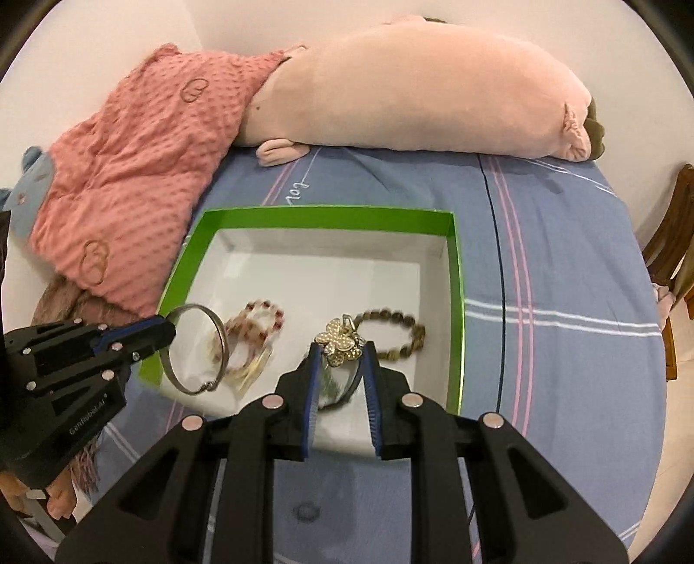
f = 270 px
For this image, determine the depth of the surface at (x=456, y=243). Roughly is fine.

Around 0.21 m.

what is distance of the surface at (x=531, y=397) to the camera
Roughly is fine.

I'd estimate 0.20 m.

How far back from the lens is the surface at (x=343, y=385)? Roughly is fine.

Approximately 0.23 m.

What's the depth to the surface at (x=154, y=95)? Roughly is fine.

The camera is 0.29 m from the surface at (x=154, y=95).

